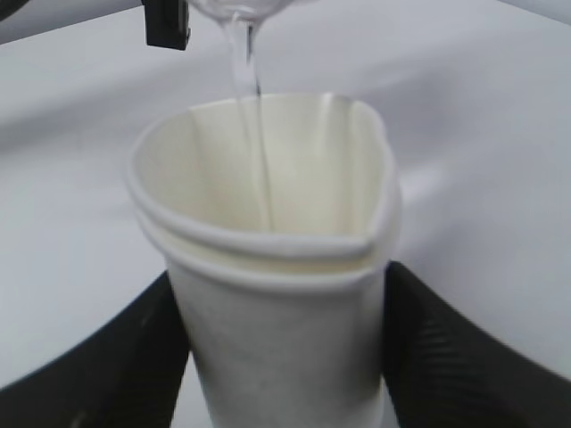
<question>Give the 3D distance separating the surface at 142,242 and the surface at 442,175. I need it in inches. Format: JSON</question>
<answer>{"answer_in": 7.5}</answer>
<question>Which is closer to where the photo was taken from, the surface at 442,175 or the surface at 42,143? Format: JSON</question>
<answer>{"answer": "surface at 442,175"}</answer>
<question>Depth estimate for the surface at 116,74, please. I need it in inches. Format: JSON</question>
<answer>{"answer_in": 18.4}</answer>
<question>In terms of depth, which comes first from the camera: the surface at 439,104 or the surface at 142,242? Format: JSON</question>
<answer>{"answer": "surface at 142,242"}</answer>
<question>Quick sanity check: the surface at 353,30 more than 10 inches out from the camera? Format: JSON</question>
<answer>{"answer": true}</answer>
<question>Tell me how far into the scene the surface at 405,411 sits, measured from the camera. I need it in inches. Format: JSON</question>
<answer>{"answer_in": 3.8}</answer>
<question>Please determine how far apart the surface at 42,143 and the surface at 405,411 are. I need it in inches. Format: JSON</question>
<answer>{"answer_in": 14.8}</answer>
